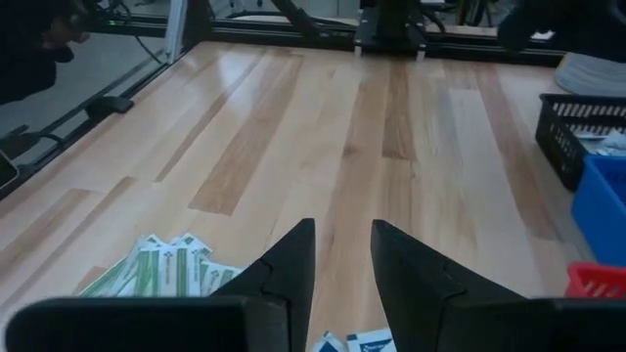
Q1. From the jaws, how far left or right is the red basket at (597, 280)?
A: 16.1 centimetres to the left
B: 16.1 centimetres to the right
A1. B: 16.1 centimetres to the right

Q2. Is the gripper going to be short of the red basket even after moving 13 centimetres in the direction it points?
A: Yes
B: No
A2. B: No

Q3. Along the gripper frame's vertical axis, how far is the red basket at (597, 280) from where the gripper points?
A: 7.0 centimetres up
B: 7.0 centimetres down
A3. B: 7.0 centimetres down

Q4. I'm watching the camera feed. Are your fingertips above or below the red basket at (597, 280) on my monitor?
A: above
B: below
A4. A: above

